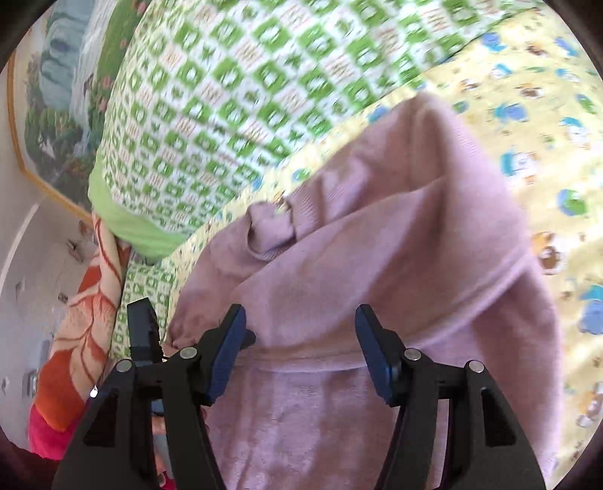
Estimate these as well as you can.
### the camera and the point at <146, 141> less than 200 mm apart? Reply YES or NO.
NO.

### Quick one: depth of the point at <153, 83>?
243 mm.

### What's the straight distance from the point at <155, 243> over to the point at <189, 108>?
493 mm.

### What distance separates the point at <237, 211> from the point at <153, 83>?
286 mm.

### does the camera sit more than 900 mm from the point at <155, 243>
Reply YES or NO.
NO.

